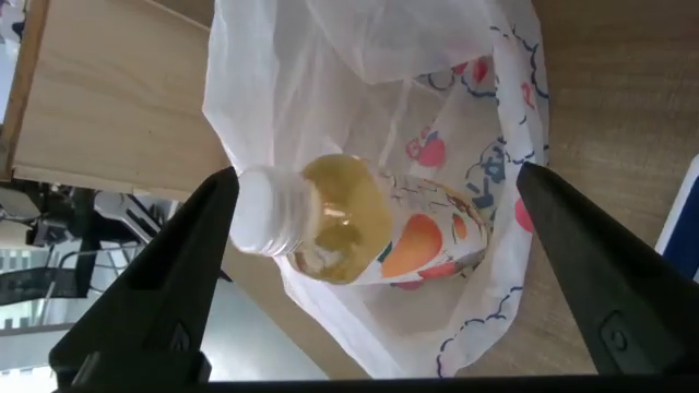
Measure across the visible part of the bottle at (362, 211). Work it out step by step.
True size ≈ 5.8 cm
Opposite edges: (344, 282), (374, 170)
Size in pixels = sqrt((374 - 344)^2 + (282 - 170)^2) = 116 px
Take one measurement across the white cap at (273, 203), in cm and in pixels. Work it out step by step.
True size ≈ 3.7 cm
Opposite edges: (264, 255), (280, 170)
Size in pixels = sqrt((280 - 264)^2 + (255 - 170)^2) = 86 px
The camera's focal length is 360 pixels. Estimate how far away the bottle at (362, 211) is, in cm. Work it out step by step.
Distance from the camera = focal length * true size / size in pixels = 360 * 5.8 / 116 = 18.0 cm
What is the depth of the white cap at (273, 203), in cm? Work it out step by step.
Distance from the camera = focal length * true size / size in pixels = 360 * 3.7 / 86 = 15.5 cm
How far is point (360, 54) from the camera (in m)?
0.325
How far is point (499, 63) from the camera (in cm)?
19.1
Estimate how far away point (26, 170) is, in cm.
45.3
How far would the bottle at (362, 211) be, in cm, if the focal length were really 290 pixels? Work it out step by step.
Distance from the camera = focal length * true size / size in pixels = 290 * 5.8 / 116 = 14.5 cm
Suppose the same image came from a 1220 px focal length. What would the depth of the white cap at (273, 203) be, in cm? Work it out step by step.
Distance from the camera = focal length * true size / size in pixels = 1220 * 3.7 / 86 = 52.5 cm
